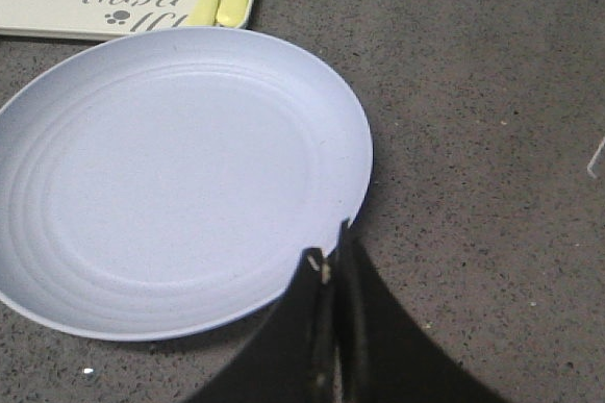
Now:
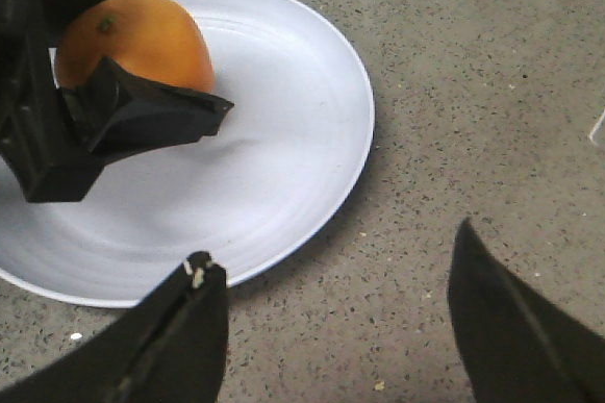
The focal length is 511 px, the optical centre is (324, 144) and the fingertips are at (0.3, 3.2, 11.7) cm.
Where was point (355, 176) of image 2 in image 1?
[356, 210]
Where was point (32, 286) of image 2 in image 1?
[50, 322]
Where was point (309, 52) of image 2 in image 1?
[309, 94]
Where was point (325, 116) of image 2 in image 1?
[326, 154]
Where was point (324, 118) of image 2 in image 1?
[325, 156]
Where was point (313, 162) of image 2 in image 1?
[315, 198]
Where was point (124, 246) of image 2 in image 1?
[134, 282]
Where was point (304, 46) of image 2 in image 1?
[304, 88]
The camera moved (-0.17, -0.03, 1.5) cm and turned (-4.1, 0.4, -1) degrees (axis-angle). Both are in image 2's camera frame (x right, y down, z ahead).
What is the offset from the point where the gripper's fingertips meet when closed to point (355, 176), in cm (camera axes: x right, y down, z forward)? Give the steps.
Match in image 1: (356, 210)
Lens distortion: small
With the camera's turn undone = (356, 210) rotated by (4.1, -0.4, 1) degrees = (351, 174)
Disparity in x = 351 - 355 = -4 px, too small to triangulate
Depth ~ 25.4 cm
Right of the camera = (x - centre x) * depth / focal length = (355 - 324) * 25.4 / 511 = 1.5 cm
Down from the camera = (y - centre y) * depth / focal length = (176 - 144) * 25.4 / 511 = 1.6 cm
Offset = (right, down, depth) - fingertips = (1.5, 1.6, 25.4) - (0.3, 3.2, 11.7) = (1.2, -1.6, 13.7) cm
Would closing now pinch that exact spot? no
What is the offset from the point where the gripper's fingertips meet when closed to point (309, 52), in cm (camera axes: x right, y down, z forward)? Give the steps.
Match in image 1: (309, 94)
Lens distortion: small
With the camera's turn undone = (309, 94) rotated by (4.1, -0.4, 1) degrees = (306, 56)
Disparity in y = 56 - 52 = 4 px, too small to triangulate
Depth ~ 33.0 cm
Right of the camera = (x - centre x) * depth / focal length = (309 - 324) * 33.0 / 511 = -1.0 cm
Down from the camera = (y - centre y) * depth / focal length = (52 - 144) * 33.0 / 511 = -5.9 cm
Offset = (right, down, depth) - fingertips = (-1.0, -5.9, 33.0) - (0.3, 3.2, 11.7) = (-1.3, -9.1, 21.3) cm
Would closing now pinch that exact spot? no
